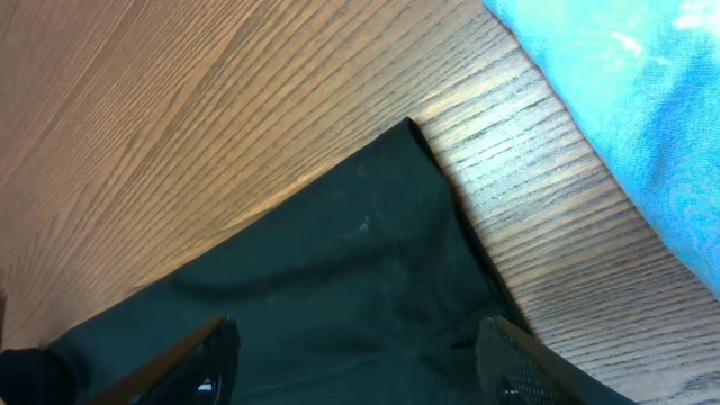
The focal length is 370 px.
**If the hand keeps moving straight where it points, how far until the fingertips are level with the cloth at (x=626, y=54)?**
7.6 cm

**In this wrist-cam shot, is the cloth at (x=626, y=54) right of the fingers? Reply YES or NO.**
YES

